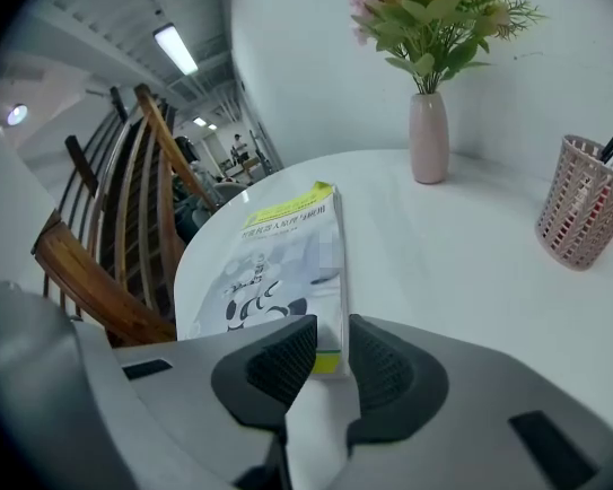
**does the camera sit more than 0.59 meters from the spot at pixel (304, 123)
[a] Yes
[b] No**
[a] Yes

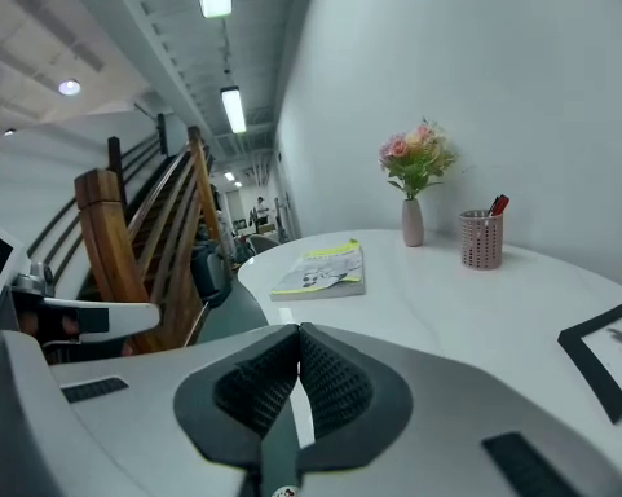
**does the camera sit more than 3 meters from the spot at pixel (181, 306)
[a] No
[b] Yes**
[a] No

